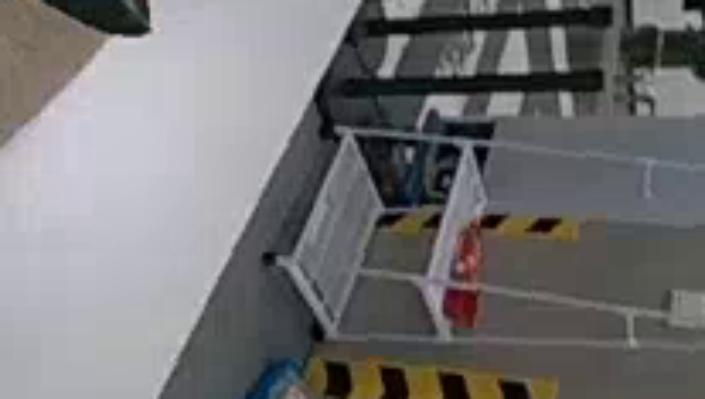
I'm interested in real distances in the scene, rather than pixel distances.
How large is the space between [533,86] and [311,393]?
1.140m

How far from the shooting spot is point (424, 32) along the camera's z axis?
8.420ft

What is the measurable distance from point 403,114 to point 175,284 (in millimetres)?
2523

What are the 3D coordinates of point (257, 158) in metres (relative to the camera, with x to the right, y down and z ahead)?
(-0.074, -0.032, 0.612)

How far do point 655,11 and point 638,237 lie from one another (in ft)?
26.829

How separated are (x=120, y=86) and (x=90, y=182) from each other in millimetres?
64

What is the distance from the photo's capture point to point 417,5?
10.685 feet

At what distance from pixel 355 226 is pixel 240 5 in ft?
6.308

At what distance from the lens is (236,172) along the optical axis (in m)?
0.586

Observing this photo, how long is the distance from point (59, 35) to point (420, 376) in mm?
1986

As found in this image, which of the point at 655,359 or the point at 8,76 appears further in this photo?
the point at 655,359

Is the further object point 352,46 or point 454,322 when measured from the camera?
point 352,46

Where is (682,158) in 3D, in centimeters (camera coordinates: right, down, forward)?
(117.2, -14.6, 250.1)

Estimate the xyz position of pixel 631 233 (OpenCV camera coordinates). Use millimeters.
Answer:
(918, 111, 2332)

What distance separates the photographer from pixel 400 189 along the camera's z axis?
2859 millimetres

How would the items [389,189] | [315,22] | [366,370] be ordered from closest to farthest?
[315,22] < [366,370] < [389,189]

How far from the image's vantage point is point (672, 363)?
6.517 feet

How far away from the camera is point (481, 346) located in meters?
2.215

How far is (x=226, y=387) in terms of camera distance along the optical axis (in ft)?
6.614

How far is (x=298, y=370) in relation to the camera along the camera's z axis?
2.191 meters

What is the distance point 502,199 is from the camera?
258.6 cm

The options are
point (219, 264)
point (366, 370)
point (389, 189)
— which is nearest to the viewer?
point (219, 264)

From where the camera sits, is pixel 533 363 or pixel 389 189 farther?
pixel 389 189
